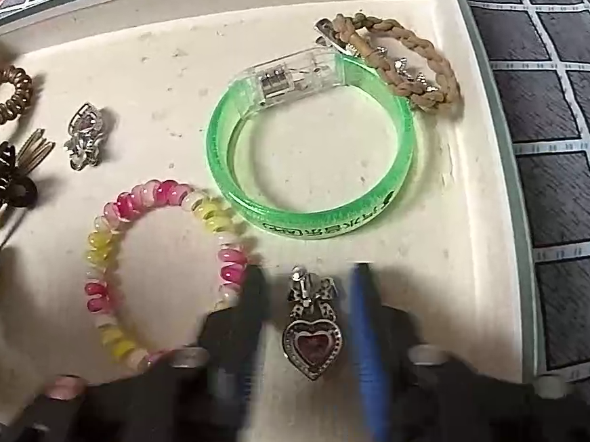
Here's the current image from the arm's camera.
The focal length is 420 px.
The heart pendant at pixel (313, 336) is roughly 1.5 centimetres across.
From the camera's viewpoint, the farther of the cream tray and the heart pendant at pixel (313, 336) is the cream tray.
